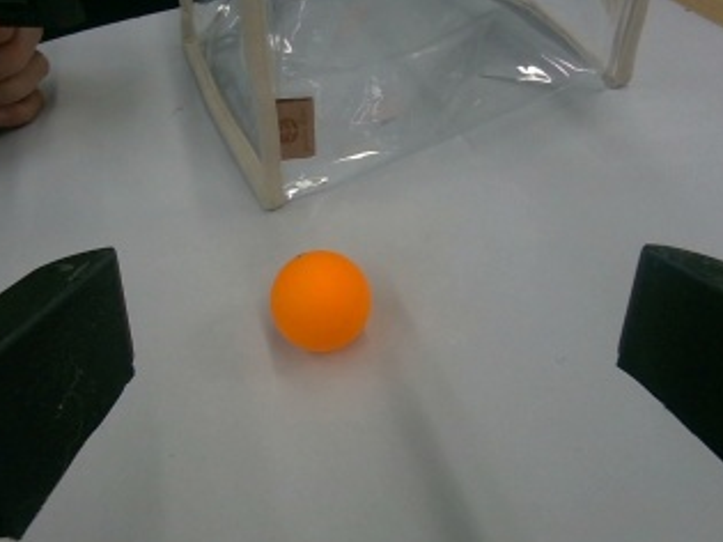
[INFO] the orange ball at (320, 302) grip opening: 38mm
